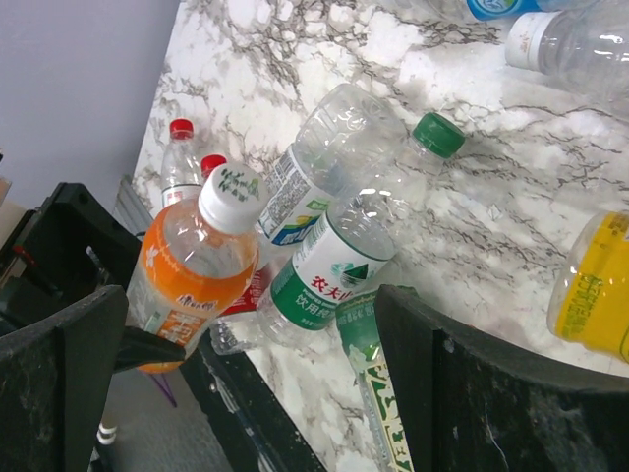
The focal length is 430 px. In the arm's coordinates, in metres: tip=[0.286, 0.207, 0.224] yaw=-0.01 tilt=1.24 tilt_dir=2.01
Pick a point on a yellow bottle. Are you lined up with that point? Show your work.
Yellow bottle: at (615, 299)
Going straight down, the gripper lands at: (504, 292)
Offset right in the picture ≈ 0.073 m
Offset up in the picture ≈ -0.004 m
Picture right, in the arm's axes = (cos(yaw), sin(yaw)) = (cos(-0.01), sin(-0.01)) = (1.000, -0.010)
Picture up, in the arm's axes = (-sin(yaw), cos(yaw)) = (0.010, 1.000)
Move = offset right × picture right + offset up × picture up = 0.073 × (1.000, -0.010) + (-0.004) × (0.010, 1.000) = (0.073, -0.005) m
Goal = tip + move = (0.286, 0.207) + (0.073, -0.005) = (0.359, 0.202) m
Length of the move = √(0.073² + (-0.005)²) = 0.073 m
Lined up (within 0.02 m)? 0.073 ≥ 0.02, so no
